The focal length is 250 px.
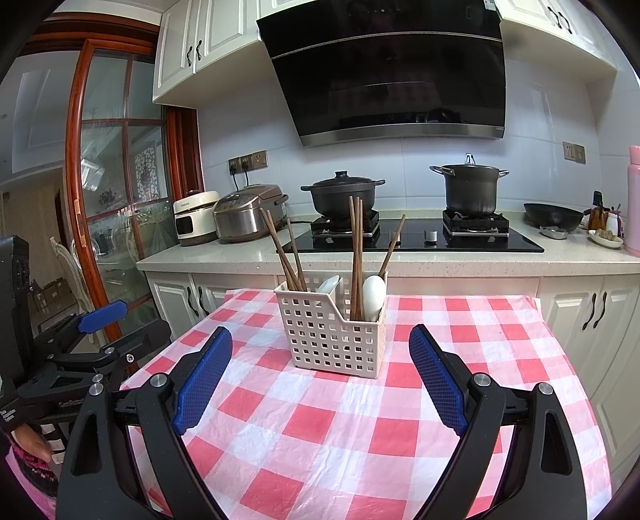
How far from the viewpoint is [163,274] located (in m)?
0.908

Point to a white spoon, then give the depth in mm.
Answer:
[373,294], 340 mm

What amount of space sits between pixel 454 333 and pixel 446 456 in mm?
260

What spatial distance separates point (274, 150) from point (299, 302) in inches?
42.09

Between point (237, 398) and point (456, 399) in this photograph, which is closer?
point (456, 399)

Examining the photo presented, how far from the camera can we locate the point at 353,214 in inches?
13.56

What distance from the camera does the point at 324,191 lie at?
0.788 metres

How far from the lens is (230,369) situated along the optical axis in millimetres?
394

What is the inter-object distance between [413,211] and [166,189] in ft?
4.632

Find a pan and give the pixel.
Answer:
(554, 216)

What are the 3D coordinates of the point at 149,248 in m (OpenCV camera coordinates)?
(-1.121, -0.105, 1.327)

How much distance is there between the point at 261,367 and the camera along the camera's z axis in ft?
1.310

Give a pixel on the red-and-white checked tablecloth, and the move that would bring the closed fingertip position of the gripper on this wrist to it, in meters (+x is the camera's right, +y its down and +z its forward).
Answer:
[320, 432], offset (-0.002, 0.176, 0.132)

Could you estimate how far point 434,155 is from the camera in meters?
0.938

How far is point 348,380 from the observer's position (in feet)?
1.144

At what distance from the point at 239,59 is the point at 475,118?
1013mm

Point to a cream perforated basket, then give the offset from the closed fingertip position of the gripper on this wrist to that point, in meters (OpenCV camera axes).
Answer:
[334, 332], offset (0.017, 0.057, 0.204)

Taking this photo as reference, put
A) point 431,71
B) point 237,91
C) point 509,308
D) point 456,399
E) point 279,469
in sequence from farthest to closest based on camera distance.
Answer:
point 237,91, point 431,71, point 509,308, point 279,469, point 456,399

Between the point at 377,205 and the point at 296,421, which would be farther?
the point at 377,205

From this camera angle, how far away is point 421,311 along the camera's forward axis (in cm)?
50.6

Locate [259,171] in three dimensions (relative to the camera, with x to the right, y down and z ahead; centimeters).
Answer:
(-33.3, -49.7, 123.0)
